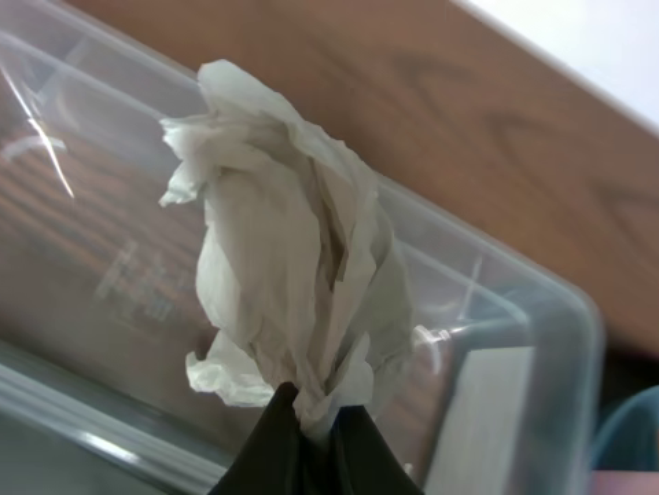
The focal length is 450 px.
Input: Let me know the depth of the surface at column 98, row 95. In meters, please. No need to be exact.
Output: The depth is 0.21 m.
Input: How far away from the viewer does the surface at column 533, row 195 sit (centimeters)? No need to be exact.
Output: About 35 cm from the camera.
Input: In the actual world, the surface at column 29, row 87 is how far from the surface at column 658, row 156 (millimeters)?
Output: Straight line: 485 mm.
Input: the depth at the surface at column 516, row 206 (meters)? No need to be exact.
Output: 0.34 m.
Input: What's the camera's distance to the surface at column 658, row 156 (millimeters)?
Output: It's roughly 410 mm from the lens.
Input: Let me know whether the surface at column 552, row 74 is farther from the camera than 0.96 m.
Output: no
